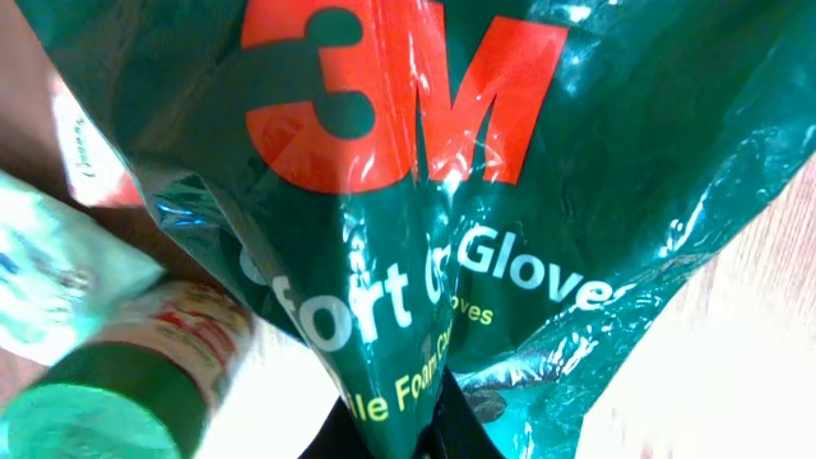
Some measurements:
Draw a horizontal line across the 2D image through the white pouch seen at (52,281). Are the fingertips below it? yes
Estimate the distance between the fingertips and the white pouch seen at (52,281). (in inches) 7.5 inches
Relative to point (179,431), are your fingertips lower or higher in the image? higher
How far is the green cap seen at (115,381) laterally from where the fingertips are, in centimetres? left 10.6 centimetres
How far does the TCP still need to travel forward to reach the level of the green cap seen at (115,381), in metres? 0.040 metres
